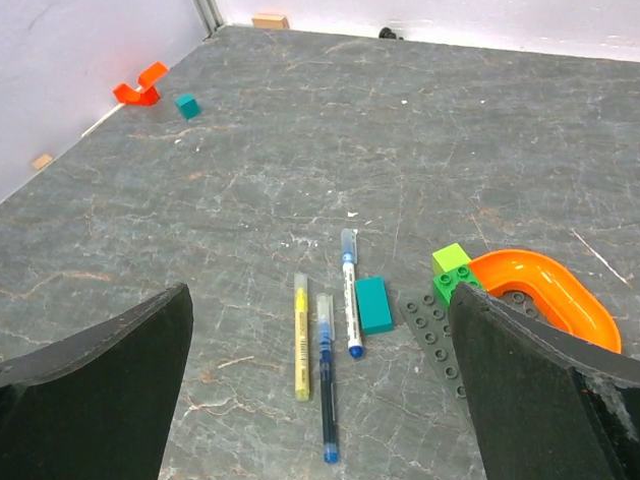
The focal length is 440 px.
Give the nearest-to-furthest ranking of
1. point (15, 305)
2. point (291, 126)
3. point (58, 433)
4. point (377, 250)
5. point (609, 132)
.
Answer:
point (58, 433) → point (377, 250) → point (609, 132) → point (15, 305) → point (291, 126)

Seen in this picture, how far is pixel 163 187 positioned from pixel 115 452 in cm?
51.4

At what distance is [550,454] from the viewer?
0.081m

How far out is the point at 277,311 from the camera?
0.408m

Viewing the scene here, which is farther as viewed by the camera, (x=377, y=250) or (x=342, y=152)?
(x=342, y=152)

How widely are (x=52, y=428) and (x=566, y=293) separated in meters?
0.344

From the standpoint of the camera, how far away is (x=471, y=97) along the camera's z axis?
1.803 ft

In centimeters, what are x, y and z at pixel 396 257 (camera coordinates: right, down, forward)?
(7.3, 1.7, 41.8)

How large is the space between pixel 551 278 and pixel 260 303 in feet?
0.827

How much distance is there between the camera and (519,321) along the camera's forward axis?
10.6 cm

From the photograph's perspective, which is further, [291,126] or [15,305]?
[291,126]

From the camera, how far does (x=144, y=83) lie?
78.4 cm

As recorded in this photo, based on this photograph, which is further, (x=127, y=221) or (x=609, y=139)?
(x=127, y=221)

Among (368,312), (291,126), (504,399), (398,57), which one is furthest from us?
(398,57)

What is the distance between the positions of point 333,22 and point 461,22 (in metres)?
0.229

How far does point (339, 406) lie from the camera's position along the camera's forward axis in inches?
13.37

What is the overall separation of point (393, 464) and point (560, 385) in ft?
0.863

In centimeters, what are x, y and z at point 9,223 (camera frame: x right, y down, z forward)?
(-42.1, -2.3, 59.7)

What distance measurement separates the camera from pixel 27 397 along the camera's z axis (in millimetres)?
67

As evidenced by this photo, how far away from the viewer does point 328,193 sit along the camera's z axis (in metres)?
0.494

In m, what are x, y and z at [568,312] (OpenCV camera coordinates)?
(0.183, 0.054, 0.319)

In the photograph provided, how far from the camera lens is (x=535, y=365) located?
0.087 m

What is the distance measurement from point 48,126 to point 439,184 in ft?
2.135
